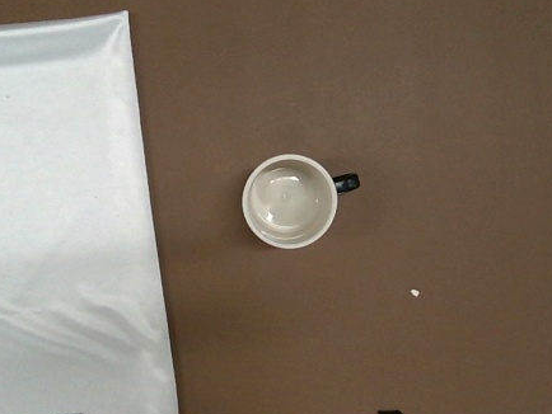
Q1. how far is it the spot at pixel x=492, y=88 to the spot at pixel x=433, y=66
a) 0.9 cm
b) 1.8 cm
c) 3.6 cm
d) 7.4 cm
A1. d)

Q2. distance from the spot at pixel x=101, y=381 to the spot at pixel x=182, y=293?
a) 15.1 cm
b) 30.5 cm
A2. a)

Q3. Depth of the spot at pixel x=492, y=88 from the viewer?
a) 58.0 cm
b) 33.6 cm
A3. a)

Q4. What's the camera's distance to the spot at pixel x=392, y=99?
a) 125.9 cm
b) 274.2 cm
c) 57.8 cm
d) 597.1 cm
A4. c)

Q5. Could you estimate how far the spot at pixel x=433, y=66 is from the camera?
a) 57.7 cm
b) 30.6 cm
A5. a)

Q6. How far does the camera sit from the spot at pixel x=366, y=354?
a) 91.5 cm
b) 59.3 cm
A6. b)

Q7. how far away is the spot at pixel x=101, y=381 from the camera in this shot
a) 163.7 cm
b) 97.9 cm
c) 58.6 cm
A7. c)

